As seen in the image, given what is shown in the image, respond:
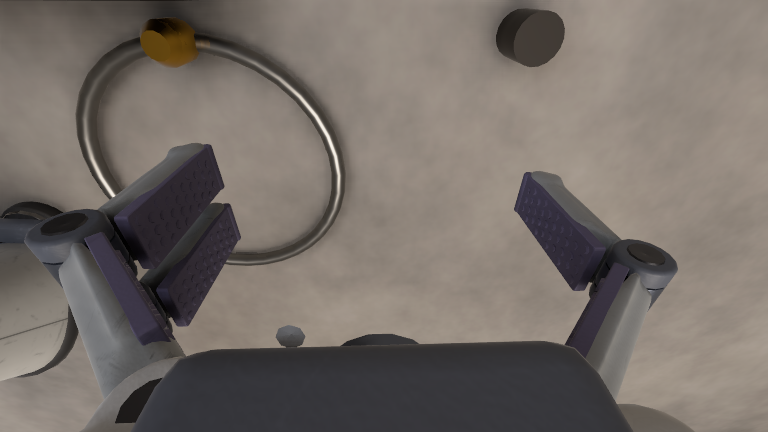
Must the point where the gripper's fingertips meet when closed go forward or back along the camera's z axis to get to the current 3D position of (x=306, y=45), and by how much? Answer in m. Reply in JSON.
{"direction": "forward", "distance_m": 0.158}

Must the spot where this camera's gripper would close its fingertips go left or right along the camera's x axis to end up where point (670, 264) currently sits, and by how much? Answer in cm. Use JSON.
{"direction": "right", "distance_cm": 7.9}

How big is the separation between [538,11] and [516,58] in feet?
0.11

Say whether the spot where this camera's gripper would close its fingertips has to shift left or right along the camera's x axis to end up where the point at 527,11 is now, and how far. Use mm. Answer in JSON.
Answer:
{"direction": "right", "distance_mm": 120}

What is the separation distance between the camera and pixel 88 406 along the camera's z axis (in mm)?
655

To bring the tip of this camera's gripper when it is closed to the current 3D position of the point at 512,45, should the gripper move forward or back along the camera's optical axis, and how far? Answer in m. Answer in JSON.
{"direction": "forward", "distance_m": 0.125}

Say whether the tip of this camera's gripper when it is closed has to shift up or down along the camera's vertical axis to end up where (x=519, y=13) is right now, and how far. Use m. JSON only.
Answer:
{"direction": "up", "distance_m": 0.158}

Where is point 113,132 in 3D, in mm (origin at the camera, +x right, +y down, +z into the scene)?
(-282, -87, 331)

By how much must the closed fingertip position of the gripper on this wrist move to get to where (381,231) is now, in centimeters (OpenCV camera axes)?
(0.0, 3.0, 28.4)

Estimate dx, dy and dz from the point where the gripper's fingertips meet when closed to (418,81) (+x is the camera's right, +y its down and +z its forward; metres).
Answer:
(0.037, -0.122, 0.179)

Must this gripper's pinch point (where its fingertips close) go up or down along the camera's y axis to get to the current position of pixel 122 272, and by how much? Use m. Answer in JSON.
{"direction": "down", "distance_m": 0.021}

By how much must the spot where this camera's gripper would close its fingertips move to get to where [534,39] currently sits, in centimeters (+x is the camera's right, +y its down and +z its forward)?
(12.4, -13.1, 12.1)

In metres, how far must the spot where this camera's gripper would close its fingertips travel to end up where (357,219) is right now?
0.27

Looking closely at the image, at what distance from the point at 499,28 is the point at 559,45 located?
0.06m

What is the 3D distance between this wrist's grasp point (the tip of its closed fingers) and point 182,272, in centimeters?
7.3

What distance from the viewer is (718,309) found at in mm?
531

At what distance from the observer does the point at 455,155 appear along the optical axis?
0.36 metres

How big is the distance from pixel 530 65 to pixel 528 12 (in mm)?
39

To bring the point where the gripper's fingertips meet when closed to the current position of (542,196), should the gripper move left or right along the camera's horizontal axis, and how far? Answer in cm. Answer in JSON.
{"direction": "right", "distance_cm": 6.2}

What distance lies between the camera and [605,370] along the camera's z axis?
0.207 feet
